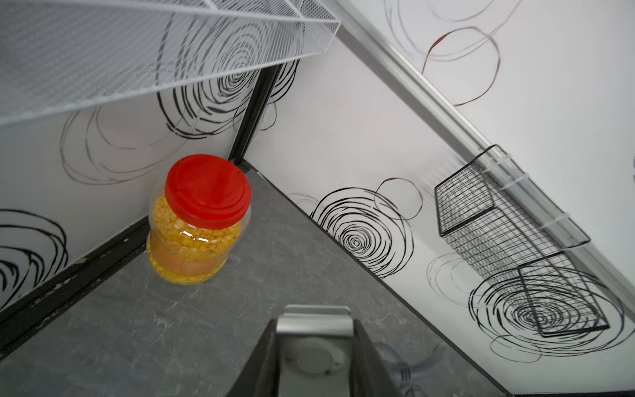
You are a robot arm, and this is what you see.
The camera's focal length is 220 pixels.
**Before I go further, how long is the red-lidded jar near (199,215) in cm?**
21.3 cm

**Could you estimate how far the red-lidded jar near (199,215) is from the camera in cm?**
27.8 cm

